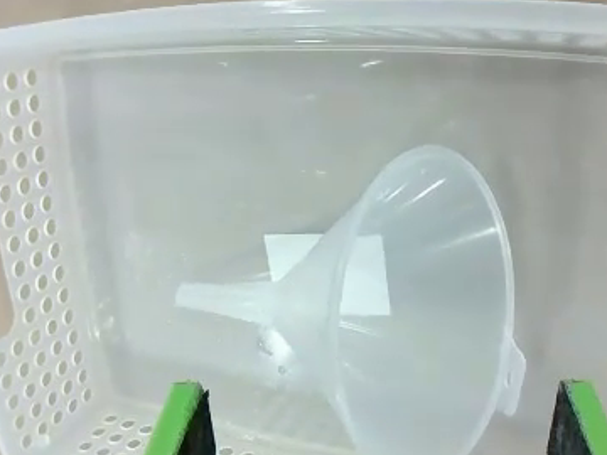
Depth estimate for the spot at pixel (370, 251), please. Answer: around 236 millimeters
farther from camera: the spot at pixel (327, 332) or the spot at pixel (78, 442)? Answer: the spot at pixel (78, 442)
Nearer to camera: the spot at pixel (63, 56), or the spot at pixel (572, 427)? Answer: the spot at pixel (572, 427)
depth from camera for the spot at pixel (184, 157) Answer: around 256 millimeters
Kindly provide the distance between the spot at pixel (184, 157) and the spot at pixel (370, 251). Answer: around 88 millimeters
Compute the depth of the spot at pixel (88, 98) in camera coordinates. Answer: around 265 millimeters
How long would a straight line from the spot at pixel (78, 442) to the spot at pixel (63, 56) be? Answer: around 193 millimeters
